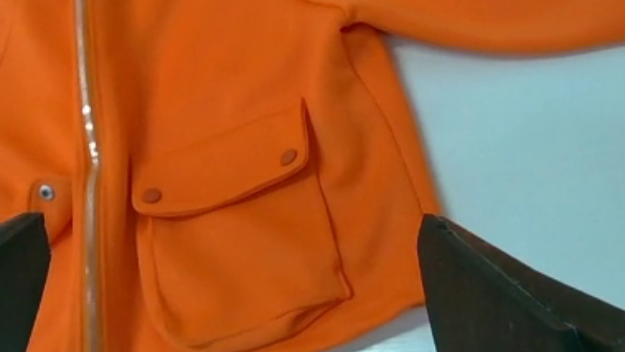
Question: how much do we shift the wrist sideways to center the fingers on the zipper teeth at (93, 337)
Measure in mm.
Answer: left 120

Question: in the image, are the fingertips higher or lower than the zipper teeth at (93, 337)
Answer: higher

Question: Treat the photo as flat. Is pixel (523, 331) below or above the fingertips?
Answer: below

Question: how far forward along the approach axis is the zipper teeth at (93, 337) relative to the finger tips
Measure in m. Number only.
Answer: 0.126

